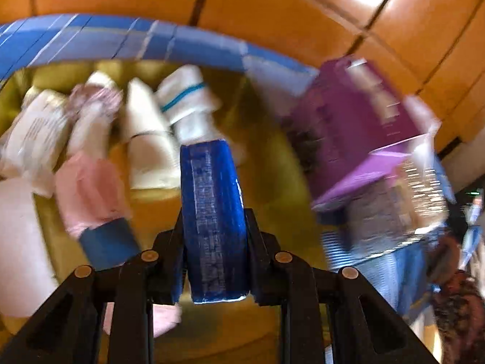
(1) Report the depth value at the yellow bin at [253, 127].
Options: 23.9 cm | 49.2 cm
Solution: 23.9 cm
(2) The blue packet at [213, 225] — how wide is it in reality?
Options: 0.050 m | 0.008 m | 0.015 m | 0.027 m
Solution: 0.027 m
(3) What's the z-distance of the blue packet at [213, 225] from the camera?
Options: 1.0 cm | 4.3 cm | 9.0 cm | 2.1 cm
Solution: 9.0 cm
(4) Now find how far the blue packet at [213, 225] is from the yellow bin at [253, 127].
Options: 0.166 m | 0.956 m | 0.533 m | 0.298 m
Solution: 0.166 m
